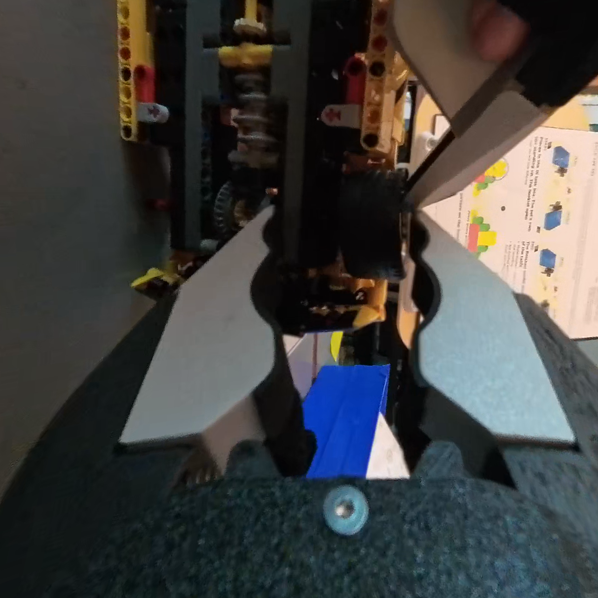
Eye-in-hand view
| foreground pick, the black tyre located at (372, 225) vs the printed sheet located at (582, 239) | black tyre |
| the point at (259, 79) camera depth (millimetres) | 136 |
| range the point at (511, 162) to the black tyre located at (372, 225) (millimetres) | 393 |
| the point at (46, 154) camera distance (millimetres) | 145 |
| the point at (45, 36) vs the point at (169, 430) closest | point at (169, 430) |
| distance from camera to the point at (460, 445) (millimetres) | 67 |
